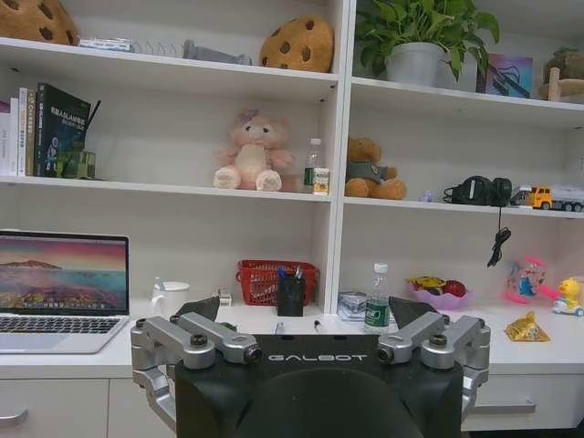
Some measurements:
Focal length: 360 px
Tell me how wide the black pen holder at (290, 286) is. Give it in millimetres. 71
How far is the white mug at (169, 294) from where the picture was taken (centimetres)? 83.8
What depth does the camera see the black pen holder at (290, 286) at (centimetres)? 99.4
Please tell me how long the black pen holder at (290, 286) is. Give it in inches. 4.4
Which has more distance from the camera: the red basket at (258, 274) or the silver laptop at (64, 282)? red basket
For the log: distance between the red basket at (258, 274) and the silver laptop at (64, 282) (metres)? 0.496
